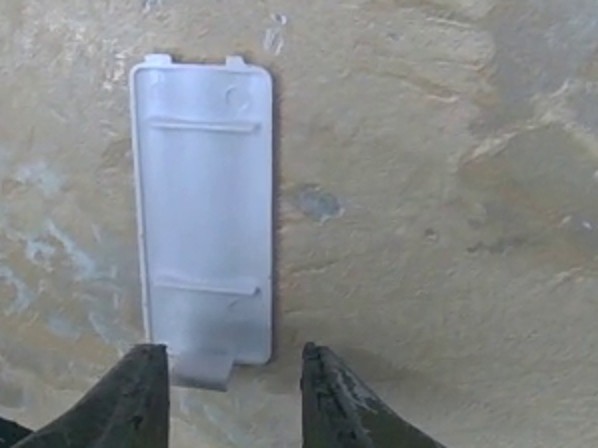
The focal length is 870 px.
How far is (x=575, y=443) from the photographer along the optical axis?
161 millimetres

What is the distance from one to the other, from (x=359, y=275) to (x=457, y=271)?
0.055 feet

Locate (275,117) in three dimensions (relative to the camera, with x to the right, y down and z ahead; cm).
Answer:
(-0.4, -1.8, 14.4)

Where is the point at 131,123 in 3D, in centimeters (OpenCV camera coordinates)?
(-2.9, -1.7, 14.8)

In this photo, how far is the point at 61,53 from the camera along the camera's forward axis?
0.14m

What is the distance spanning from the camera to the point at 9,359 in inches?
6.85

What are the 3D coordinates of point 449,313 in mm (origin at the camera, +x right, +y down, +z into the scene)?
(26, 15, 154)

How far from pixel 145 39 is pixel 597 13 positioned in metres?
0.07

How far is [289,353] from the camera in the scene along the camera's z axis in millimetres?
163

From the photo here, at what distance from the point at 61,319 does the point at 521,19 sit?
100mm

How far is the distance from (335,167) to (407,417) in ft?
0.17

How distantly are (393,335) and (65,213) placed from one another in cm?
6.4

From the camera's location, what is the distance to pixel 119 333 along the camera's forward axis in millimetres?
167

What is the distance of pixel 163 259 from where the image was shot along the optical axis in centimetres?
15.8

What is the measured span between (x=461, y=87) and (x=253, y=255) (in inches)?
1.83

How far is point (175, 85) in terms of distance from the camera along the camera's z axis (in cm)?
14.4

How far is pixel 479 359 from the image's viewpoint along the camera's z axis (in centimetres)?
15.7

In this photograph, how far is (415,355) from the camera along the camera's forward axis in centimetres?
15.8
